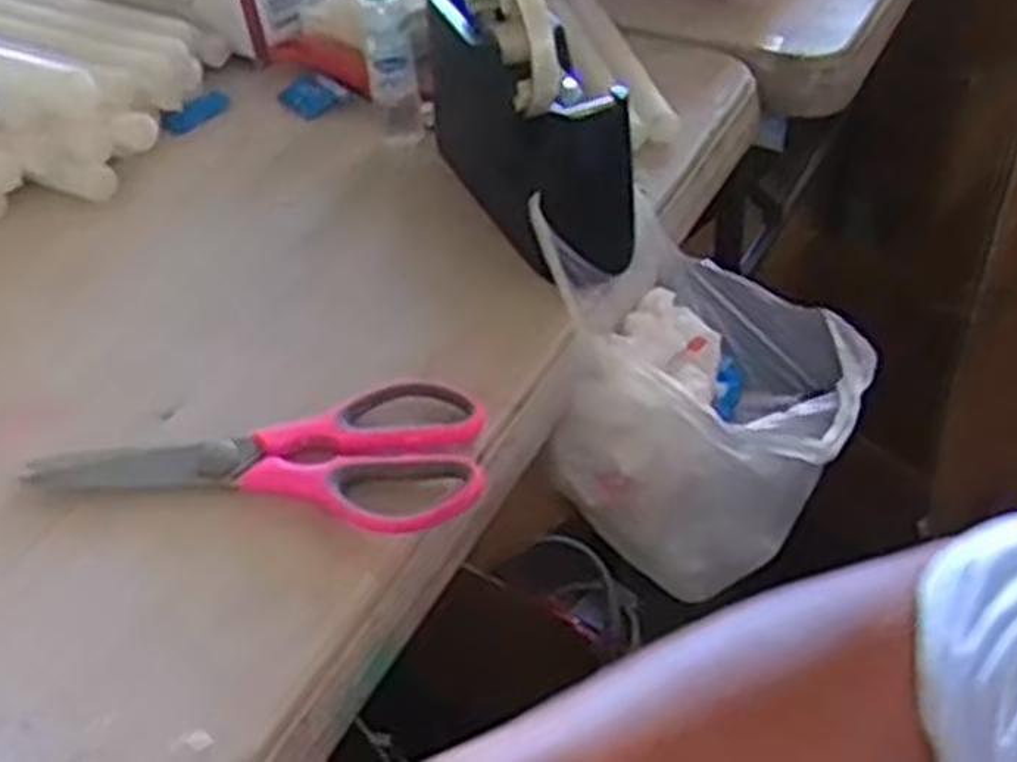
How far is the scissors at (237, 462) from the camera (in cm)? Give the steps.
Edges: (35, 485), (464, 395)
Actual span parallel to the image plane ≈ 20.0 cm
Span in pixels = √((464 − 35)² + (485 − 395)²) = 438 px
Focal length ≈ 1170 px
Depth = focal length × actual span / span in pixels = 1170 × 20.0 / 438 = 53.4 cm
